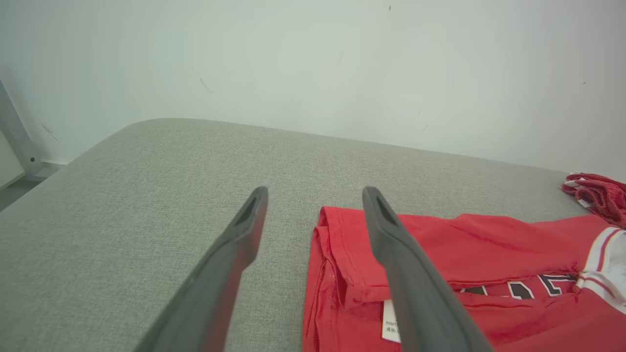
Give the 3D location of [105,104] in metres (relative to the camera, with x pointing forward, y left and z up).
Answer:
(0.567, 0.503, 0.158)

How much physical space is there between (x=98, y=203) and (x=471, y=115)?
74.8 cm

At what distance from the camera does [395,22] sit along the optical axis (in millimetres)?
492

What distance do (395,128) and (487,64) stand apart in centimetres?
25.0

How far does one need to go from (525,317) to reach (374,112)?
489 mm

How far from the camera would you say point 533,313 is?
0.18 meters

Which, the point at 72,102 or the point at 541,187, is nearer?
the point at 541,187

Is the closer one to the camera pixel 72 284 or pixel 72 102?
pixel 72 284

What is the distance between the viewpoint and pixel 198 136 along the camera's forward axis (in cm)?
37.0

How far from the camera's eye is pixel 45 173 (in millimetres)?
605

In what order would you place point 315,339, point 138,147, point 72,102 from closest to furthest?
point 315,339, point 138,147, point 72,102

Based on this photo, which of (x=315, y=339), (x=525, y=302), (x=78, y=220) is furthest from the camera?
(x=78, y=220)

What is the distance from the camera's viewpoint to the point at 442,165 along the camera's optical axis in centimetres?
40.2

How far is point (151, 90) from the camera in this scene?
1.818 feet

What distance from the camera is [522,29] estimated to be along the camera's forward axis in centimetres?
49.8

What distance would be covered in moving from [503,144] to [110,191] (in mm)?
853

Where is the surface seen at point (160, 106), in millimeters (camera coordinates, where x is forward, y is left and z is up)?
(573, 366, 154)

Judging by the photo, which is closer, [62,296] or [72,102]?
[62,296]

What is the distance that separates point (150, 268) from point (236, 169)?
14.4 cm

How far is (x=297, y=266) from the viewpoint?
0.20 metres

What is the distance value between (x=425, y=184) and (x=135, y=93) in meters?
0.65

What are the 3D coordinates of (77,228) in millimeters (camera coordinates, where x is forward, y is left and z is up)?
(207, 212, -54)

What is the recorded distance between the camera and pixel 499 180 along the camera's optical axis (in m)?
0.39
